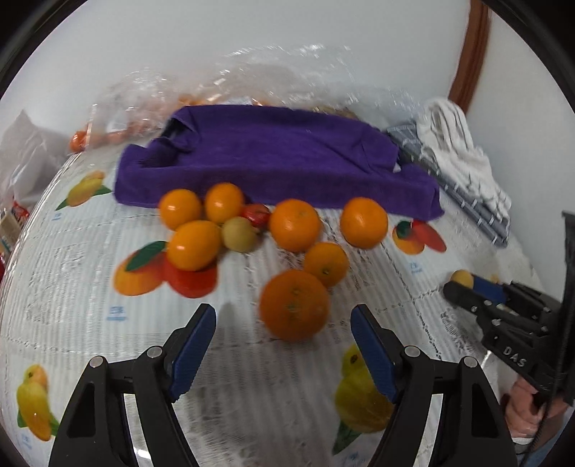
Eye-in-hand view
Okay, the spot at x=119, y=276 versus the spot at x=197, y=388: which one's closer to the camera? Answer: spot at x=197, y=388
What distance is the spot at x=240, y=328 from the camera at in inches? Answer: 5.0
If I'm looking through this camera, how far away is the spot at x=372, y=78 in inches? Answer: 15.0
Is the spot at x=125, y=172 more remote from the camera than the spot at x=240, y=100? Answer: No
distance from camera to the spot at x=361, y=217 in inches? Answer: 6.4
